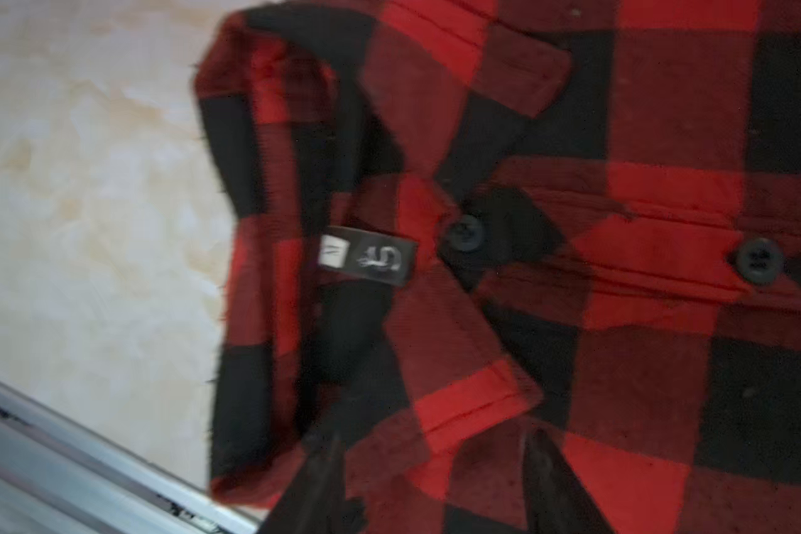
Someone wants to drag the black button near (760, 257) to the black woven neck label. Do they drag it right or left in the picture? Left
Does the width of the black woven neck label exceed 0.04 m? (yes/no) No
